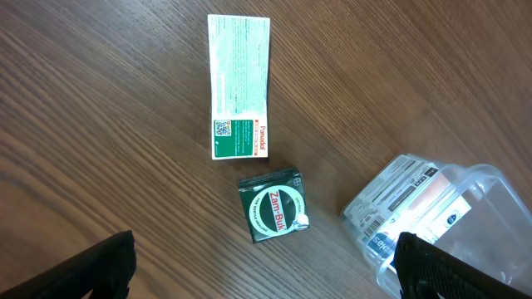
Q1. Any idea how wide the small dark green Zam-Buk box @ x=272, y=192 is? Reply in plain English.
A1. 0.061 m wide.

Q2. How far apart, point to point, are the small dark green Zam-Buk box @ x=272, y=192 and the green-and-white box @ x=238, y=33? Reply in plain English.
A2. Straight line: 0.143 m.

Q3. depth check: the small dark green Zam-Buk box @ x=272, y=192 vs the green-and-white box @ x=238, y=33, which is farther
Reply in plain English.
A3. the small dark green Zam-Buk box

